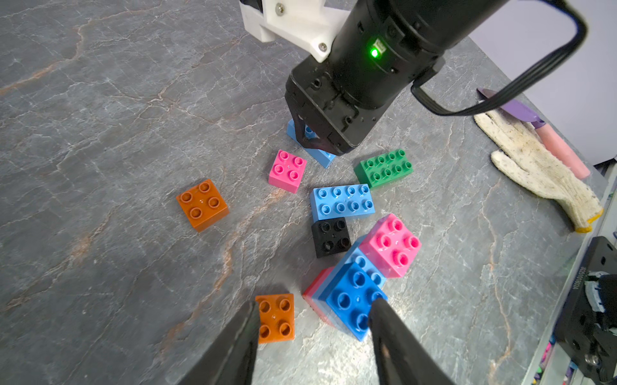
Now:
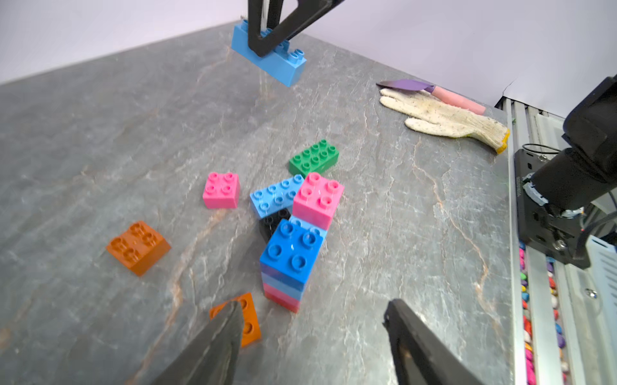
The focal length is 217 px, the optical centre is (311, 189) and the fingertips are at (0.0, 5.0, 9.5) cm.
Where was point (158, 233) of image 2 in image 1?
[221, 196]
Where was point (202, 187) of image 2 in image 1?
[269, 159]
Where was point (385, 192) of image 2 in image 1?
[442, 231]
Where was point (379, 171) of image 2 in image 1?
[443, 205]
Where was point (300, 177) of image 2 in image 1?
[366, 188]
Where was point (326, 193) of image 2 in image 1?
[403, 248]
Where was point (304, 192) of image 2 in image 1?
[383, 238]
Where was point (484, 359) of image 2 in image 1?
out of view
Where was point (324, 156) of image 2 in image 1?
[397, 172]
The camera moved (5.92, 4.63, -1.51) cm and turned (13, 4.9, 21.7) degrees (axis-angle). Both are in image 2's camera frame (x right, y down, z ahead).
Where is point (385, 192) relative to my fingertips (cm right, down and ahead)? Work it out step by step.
Match in image 1: (442, 231)
Lens distortion: small
Without the rotation = (442, 231) rotated by (-13, -4.9, -21.7) degrees = (438, 231)
Shift in x = 438 − 385 = 53 px
Pixels from centre = 438 − 311 = 127 px
Depth = (focal length × move right − pixels from centre × move ahead) / shift = (217 × 5.92 − 127 × (-1.51)) / 53 = (1284.64 − (-191.77)) / 53 = 1476.41 / 53 = 27.9 cm
Right of the camera = (x − centre x) × depth / focal length = (385 − 311) × 27.9 / 217 = 9.5 cm
Down from the camera = (y − centre y) × depth / focal length = (192 − 189) × 27.9 / 217 = 0.4 cm
From the fingertips = (right, down, depth) − fingertips = (9.5, 0.4, 27.9) − (0.0, 5.0, 9.5) = (9.5, -4.6, 18.4) cm
Between the fingers? no
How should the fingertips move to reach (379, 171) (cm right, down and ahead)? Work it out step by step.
Match in image 1: (443, 205)
Lens distortion: small
Without the rotation = (443, 205) rotated by (-13, -4.9, -21.7) degrees = (427, 207)
Shift in x = 427 − 379 = 48 px
Pixels from centre = 427 − 311 = 116 px
Depth = (focal length × move right − pixels from centre × move ahead) / shift = (217 × 5.92 − 116 × (-1.51)) / 48 = (1284.64 − (-175.16)) / 48 = 1459.8 / 48 = 30.4 cm
Right of the camera = (x − centre x) × depth / focal length = (379 − 311) × 30.4 / 217 = 9.5 cm
Down from the camera = (y − centre y) × depth / focal length = (171 − 189) × 30.4 / 217 = -2.5 cm
From the fingertips = (right, down, depth) − fingertips = (9.5, -2.5, 30.4) − (0.0, 5.0, 9.5) = (9.5, -7.5, 20.9) cm
Between the fingers? no
